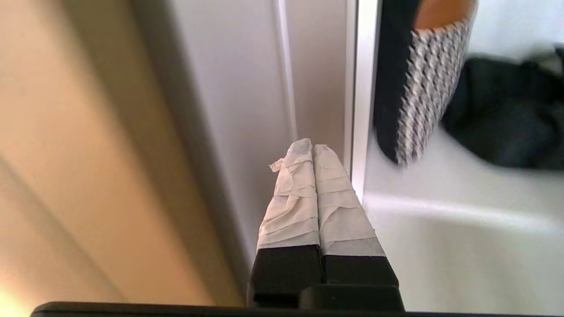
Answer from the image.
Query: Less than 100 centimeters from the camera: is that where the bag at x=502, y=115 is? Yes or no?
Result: yes
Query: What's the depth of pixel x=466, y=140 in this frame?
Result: 52.2 centimeters
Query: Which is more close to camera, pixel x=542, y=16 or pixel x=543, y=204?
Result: pixel x=543, y=204
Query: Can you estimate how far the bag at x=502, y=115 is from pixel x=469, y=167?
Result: 10.5 centimeters
